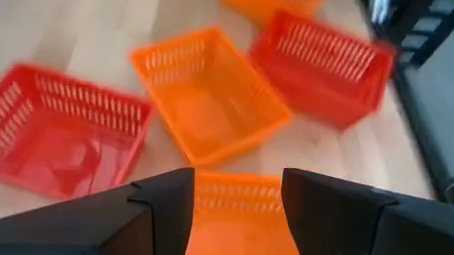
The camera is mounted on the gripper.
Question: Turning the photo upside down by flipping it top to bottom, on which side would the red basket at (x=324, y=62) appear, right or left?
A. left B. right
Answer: B

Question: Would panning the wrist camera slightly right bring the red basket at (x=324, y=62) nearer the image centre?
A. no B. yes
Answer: B

